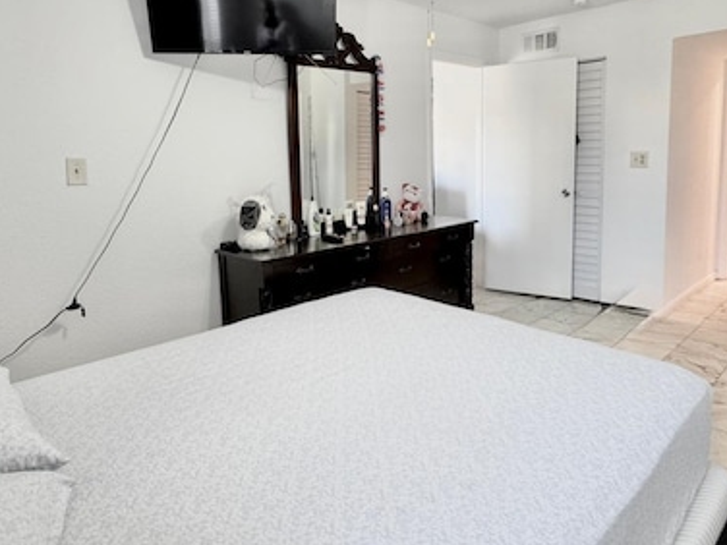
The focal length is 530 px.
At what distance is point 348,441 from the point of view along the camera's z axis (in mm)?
1146

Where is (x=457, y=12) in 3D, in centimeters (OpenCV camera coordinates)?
(70, -193, 367)

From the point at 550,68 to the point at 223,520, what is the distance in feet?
12.8

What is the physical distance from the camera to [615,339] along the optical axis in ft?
11.4

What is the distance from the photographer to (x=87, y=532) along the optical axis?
907 mm

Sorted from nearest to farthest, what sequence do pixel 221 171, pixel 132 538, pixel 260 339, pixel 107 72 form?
pixel 132 538 → pixel 260 339 → pixel 107 72 → pixel 221 171

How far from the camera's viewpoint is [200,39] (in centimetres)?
224

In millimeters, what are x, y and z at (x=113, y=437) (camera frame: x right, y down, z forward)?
(-532, 342, 1178)

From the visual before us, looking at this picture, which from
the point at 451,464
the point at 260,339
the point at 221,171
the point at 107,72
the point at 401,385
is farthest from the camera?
the point at 221,171

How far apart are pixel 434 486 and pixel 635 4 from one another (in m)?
3.75

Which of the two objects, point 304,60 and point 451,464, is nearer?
point 451,464

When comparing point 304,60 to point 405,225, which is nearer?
point 304,60

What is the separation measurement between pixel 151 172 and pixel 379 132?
1489 mm

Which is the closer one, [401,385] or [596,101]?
[401,385]

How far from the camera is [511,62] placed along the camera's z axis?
413 centimetres

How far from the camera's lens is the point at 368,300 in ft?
6.77

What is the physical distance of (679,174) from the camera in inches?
149

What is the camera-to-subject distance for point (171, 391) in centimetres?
138

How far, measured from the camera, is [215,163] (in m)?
2.64

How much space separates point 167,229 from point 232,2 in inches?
43.4

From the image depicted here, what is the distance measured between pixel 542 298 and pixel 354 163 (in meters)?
2.08

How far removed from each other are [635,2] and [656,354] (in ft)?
7.74

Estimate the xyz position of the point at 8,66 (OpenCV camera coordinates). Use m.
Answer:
(-1.39, -0.81, 1.98)
